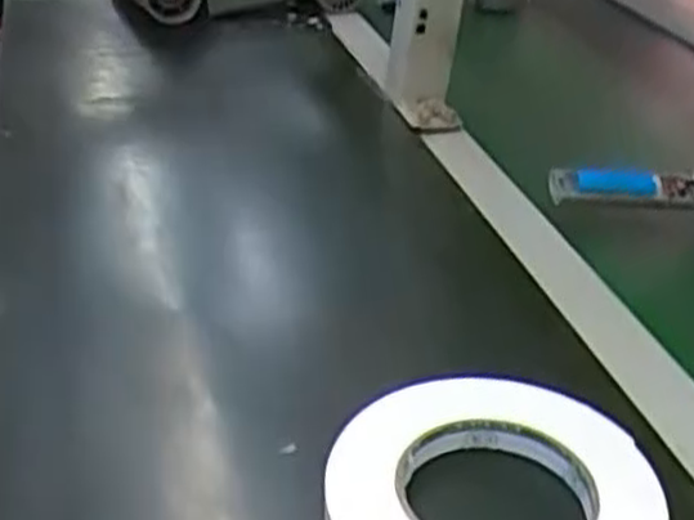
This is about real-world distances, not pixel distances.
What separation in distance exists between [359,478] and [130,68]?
1.460ft

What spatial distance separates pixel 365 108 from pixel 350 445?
1.047ft

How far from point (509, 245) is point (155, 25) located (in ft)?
1.870

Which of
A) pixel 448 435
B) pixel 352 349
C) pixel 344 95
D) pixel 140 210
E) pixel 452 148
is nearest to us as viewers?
pixel 448 435

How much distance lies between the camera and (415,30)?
721 mm

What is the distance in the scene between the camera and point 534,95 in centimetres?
112.9

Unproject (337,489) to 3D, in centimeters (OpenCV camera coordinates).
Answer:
(-0.6, 15.0, 62.9)

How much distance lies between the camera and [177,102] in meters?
0.875

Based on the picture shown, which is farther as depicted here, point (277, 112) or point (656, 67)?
point (656, 67)

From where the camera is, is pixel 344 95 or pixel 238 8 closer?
pixel 344 95

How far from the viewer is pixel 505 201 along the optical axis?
0.566 meters

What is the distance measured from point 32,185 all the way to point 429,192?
0.546 meters

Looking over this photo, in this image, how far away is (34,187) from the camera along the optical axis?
1010 mm

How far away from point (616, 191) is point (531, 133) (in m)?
0.644

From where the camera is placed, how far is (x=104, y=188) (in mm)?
999

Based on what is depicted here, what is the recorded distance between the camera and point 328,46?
2.850 ft

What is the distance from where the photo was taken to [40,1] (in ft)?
2.895

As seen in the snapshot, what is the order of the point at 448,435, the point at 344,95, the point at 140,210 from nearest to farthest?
the point at 448,435, the point at 344,95, the point at 140,210

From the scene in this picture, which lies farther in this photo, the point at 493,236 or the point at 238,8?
the point at 238,8

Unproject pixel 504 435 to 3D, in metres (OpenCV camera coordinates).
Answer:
(0.069, 0.077, 0.429)

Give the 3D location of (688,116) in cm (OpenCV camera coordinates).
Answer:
(43.5, -18.3, 125.1)

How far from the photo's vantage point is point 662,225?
598 mm

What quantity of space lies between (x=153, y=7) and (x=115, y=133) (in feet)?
0.496
